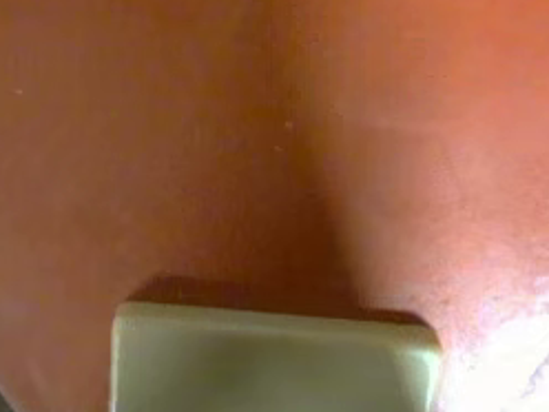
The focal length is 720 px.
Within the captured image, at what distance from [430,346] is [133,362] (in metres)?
0.030

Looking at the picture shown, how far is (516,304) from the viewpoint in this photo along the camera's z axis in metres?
0.087

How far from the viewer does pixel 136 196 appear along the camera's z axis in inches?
3.27

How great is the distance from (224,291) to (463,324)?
2.9 cm

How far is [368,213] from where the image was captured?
0.275 ft

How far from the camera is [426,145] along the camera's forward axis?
8.2 centimetres

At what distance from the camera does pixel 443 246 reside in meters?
0.085

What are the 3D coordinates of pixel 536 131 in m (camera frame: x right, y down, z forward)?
(0.029, -0.008, 0.082)

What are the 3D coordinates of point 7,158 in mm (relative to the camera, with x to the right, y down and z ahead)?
(-31, -5, 82)

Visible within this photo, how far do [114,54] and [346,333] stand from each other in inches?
1.54

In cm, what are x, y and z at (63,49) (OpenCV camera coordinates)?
(-2.3, -1.7, 7.9)

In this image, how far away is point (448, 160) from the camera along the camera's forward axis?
0.082 metres

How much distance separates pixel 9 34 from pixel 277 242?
3.8 centimetres

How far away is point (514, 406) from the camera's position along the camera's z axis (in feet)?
0.303

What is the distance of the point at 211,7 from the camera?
0.078 metres

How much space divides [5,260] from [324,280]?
0.126ft

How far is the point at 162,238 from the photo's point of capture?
0.277 feet

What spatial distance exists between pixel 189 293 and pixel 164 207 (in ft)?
0.036
